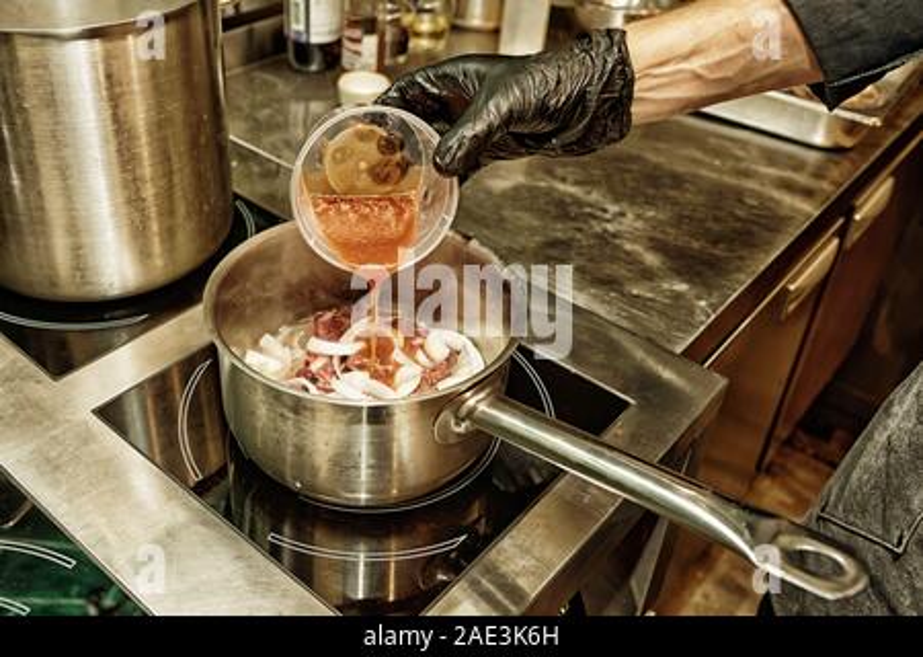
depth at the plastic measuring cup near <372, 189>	0.96 metres
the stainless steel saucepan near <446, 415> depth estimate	0.87 metres
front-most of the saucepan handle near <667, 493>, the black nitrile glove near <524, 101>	the saucepan handle
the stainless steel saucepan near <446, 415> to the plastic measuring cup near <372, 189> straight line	0.17 metres
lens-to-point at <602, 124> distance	1.00 metres
